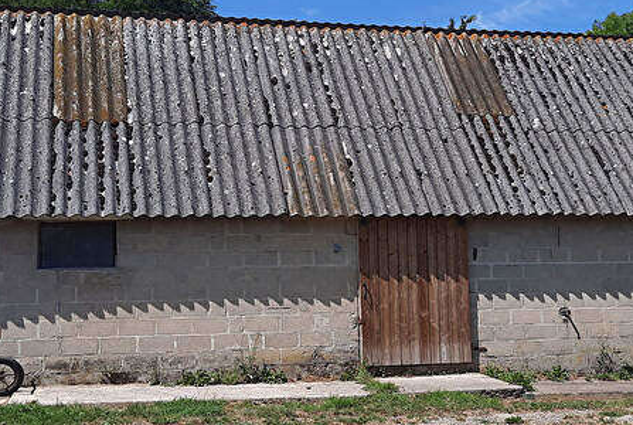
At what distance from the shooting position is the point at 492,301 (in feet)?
43.7

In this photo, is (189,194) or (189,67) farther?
(189,67)

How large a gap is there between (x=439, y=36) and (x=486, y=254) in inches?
220

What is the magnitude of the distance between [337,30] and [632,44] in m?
6.06

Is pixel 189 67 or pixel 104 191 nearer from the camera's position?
pixel 104 191

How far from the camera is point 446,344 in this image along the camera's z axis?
1319 cm

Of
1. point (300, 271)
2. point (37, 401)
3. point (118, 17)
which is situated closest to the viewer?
point (37, 401)

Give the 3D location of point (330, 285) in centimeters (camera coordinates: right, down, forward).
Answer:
(22, 107, 1305)

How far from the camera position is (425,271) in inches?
522

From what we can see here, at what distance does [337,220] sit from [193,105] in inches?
124

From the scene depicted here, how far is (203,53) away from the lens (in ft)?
51.4

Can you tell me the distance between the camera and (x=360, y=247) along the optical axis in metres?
13.2

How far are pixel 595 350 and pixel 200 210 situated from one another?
6.35 m

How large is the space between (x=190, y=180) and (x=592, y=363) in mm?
6650

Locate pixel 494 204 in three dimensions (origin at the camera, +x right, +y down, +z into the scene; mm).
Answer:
(2694, -115, 13266)

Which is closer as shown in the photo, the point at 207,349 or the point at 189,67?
the point at 207,349

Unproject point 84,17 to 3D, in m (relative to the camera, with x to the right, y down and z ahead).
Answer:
(-4.13, -3.48, 16.26)

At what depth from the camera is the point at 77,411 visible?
1025cm

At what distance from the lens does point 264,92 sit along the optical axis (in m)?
14.9

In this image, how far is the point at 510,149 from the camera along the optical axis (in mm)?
14461

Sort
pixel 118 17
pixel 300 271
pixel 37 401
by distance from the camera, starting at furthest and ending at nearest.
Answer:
pixel 118 17
pixel 300 271
pixel 37 401

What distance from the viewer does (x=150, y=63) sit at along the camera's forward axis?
1521 centimetres

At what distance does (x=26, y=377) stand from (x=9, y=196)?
2.43 metres
